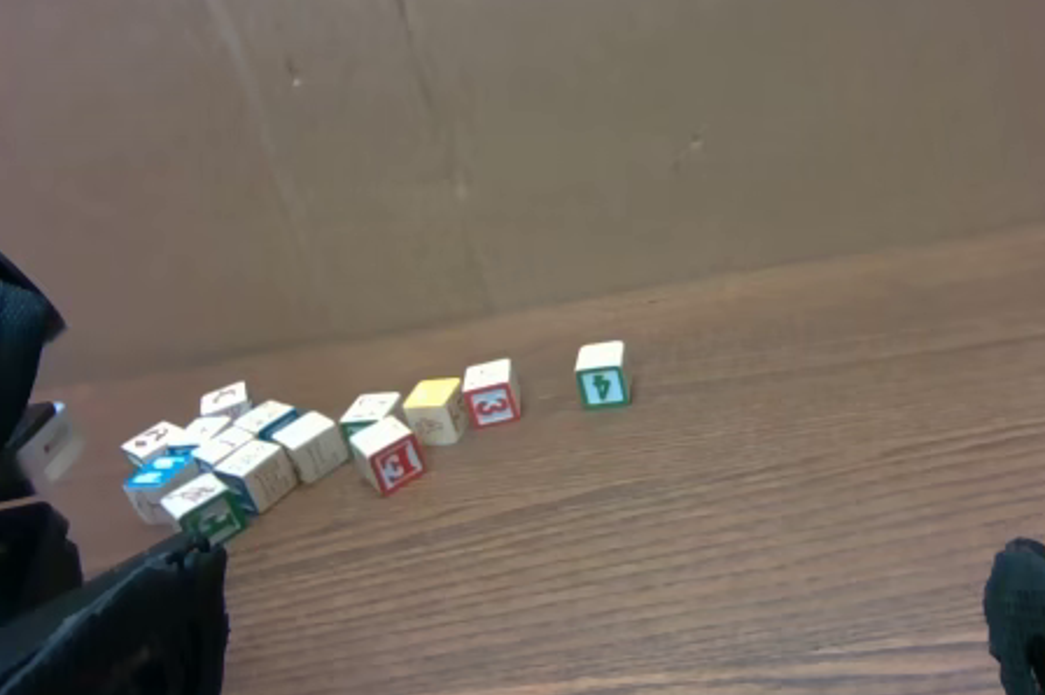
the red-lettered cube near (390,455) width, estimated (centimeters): 3
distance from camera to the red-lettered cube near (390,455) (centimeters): 44
